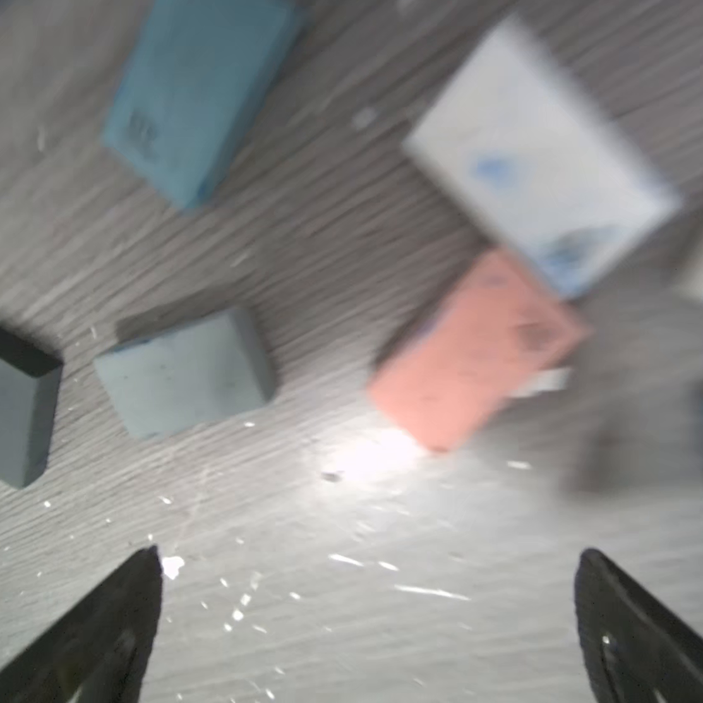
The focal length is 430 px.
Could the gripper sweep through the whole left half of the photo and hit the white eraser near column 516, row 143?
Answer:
no
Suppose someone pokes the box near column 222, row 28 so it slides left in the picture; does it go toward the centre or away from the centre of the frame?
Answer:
away from the centre
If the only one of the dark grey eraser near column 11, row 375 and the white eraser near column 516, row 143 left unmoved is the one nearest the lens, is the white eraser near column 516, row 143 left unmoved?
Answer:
yes
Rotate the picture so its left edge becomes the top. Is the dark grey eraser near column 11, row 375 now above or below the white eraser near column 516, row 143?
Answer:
above
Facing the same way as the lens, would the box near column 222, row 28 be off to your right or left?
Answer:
left
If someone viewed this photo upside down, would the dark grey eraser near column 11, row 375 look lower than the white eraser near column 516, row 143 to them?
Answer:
no
